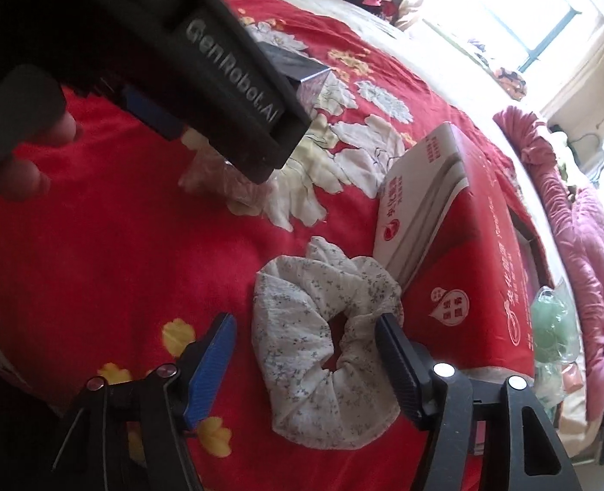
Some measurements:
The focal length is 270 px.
Less than 16 centimetres between the lens and pixel (311, 52)? (Y/N) Answer: N.
Next, the distance between pixel (317, 210) and pixel (311, 52). Answer: 34.6 centimetres.
How far into the scene is pixel (210, 318), counting from the camera? Answer: 12.1 centimetres.
How far off is pixel (210, 318) from pixel (435, 292)? Answer: 10.7 centimetres.
how far away is pixel (192, 178) from the camera in this shot Answer: 14.0 centimetres.
Need depth of pixel (122, 427) from the camera. Answer: 5.5 centimetres.
how far behind pixel (435, 292), depth-wise, is pixel (317, 210)? Answer: 7.8 centimetres.
